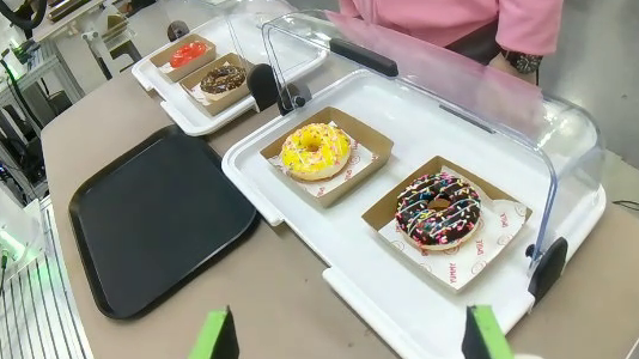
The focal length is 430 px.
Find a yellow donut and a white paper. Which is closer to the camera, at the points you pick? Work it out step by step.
Yellow donut: pixel (317, 150), depth: about 57.4 cm
White paper: pixel (456, 265), depth: about 43.2 cm
Compare the depths: 43.2 < 57.4
Closer to the camera: white paper
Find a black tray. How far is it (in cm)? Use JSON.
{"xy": [153, 217], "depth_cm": 60.1}
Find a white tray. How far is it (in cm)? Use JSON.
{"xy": [419, 317], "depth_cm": 39.3}
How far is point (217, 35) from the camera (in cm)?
100.1
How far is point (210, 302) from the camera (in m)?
0.474
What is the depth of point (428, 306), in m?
0.400
